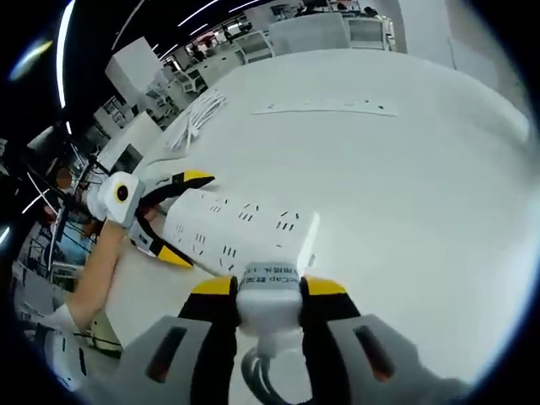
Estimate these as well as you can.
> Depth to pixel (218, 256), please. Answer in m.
I'd estimate 0.178 m.
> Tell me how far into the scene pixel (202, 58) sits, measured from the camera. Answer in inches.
Maybe 127.1 in.
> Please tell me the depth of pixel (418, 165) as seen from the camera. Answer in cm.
It's roughly 17.4 cm from the lens.
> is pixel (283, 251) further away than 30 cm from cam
No
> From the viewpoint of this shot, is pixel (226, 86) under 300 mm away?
No
